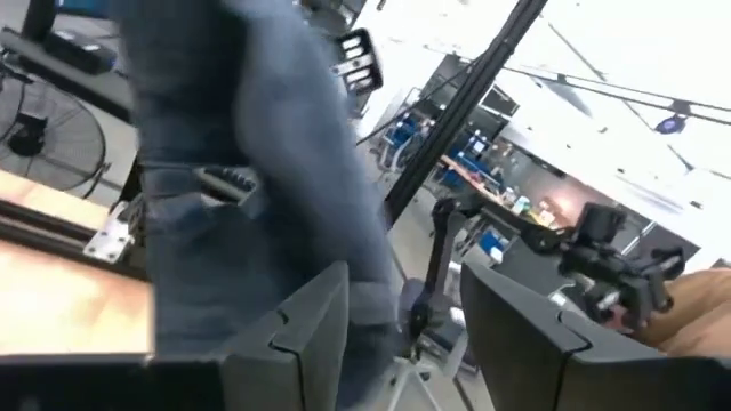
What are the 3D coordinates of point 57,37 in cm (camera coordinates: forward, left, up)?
(88.1, 74.7, 41.4)

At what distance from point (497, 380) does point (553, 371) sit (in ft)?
0.08

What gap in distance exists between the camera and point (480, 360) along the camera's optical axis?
0.09 meters

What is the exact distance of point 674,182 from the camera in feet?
14.30

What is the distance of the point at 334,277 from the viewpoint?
0.09 metres

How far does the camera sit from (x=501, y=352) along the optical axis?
0.08 metres

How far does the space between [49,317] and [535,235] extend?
845mm

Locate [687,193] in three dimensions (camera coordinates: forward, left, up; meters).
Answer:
(4.290, -3.738, 0.185)

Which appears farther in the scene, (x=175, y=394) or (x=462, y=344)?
(x=462, y=344)

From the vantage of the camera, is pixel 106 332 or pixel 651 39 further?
pixel 651 39

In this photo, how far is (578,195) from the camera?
15.738 feet

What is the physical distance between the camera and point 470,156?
5499mm

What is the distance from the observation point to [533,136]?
513.7 centimetres

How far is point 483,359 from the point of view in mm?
89

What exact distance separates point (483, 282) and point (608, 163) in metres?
5.54

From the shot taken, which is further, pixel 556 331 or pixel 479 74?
pixel 479 74

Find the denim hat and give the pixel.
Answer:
[247, 171]

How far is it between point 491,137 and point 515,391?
18.658 ft
